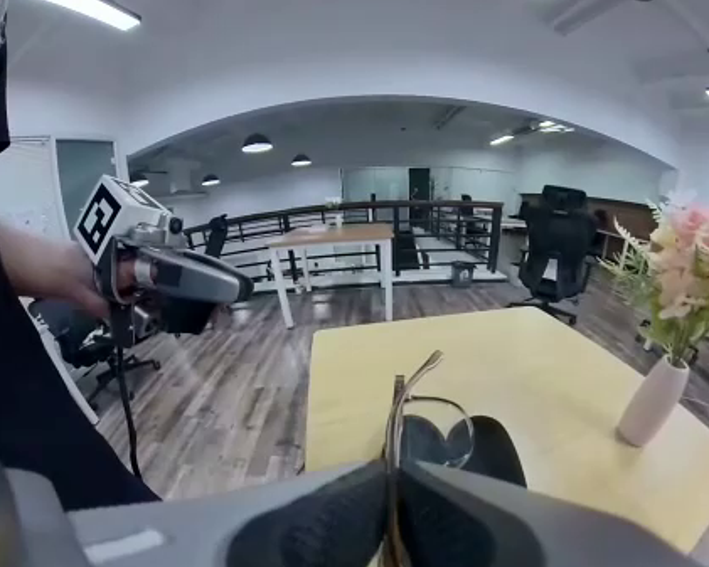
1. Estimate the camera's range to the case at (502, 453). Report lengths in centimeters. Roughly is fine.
around 19cm
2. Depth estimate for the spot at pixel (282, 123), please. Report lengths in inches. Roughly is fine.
around 177in
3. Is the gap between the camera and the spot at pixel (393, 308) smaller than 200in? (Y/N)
Y
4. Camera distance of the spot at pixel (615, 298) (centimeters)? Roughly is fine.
around 240cm
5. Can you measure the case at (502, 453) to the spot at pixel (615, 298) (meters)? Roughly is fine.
around 4.02m
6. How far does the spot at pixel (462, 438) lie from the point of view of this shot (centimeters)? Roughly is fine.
around 24cm
